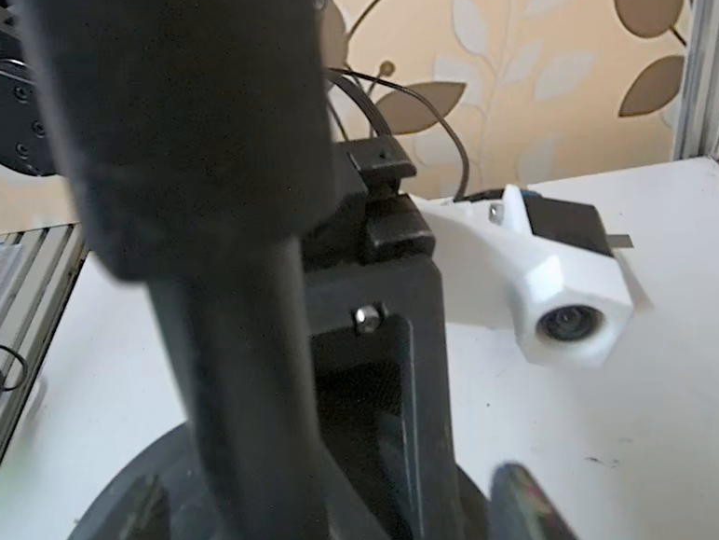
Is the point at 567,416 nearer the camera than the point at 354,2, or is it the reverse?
The point at 567,416.
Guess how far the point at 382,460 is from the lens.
15.9 cm.
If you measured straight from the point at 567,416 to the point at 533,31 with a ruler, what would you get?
37.3 cm.
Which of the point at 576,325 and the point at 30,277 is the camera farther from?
The point at 30,277.
